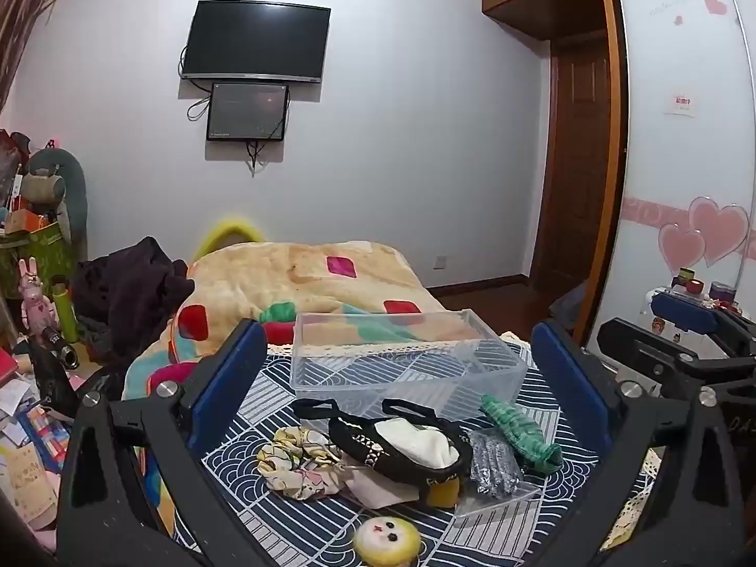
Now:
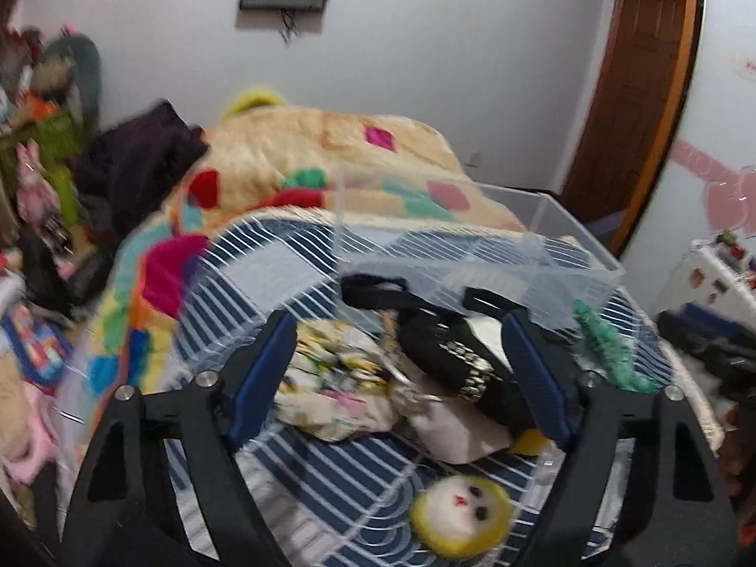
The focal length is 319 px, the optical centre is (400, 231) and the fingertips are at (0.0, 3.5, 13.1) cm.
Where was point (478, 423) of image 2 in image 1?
[386, 482]
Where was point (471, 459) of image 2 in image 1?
[385, 505]
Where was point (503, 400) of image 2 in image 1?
[393, 467]
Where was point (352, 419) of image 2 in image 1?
[313, 485]
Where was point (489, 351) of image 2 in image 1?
[384, 439]
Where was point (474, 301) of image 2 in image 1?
[390, 408]
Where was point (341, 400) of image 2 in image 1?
[305, 474]
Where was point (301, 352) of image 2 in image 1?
[278, 447]
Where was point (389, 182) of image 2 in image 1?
[349, 309]
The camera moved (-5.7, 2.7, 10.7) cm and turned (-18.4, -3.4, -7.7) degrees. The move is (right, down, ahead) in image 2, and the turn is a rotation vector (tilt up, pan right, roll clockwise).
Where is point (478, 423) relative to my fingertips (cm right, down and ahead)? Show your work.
Same point in image 1: (386, 482)
Lens distortion: too large to triangulate
Estimated depth ≈ 13.1 cm
Right of the camera ≈ 3.8 cm
Down from the camera ≈ 9.3 cm
Offset = (right, down, depth) - fingertips = (3.8, 9.3, 13.1) - (0.0, 3.5, 13.1) = (3.8, 5.8, 0.0) cm
If I closed now, would that point be between the fingertips? no
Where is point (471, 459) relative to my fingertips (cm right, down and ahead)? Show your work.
Same point in image 1: (385, 505)
Lens distortion: too large to triangulate
Estimated depth ≈ 12.6 cm
Right of the camera ≈ 3.5 cm
Down from the camera ≈ 11.3 cm
Offset = (right, down, depth) - fingertips = (3.5, 11.3, 12.6) - (0.0, 3.5, 13.1) = (3.5, 7.8, -0.5) cm
If I closed now, would that point be between the fingertips? no
